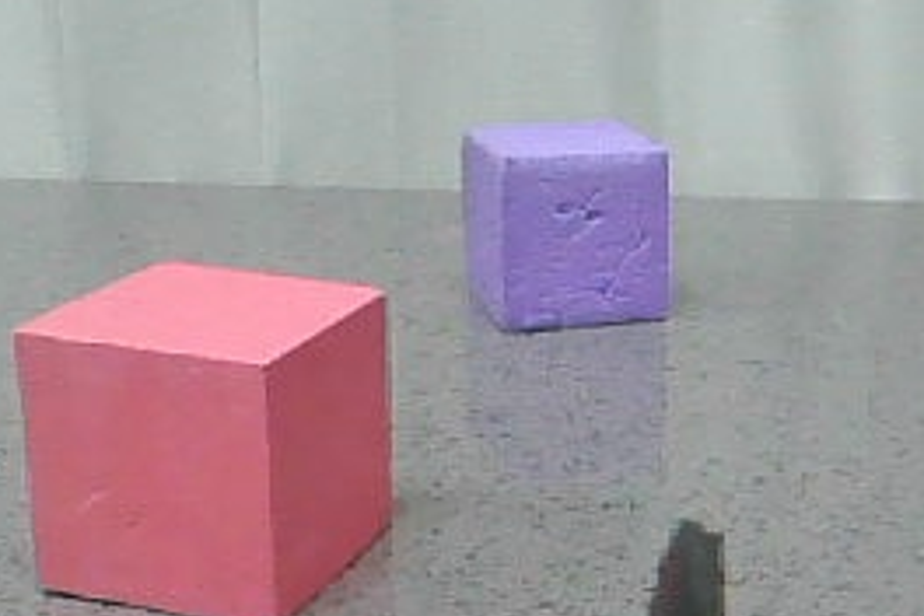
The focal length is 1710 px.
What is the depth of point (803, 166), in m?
0.784
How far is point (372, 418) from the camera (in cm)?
40.7
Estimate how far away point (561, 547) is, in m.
0.415
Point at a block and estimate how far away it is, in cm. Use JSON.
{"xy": [204, 404], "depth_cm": 35.8}
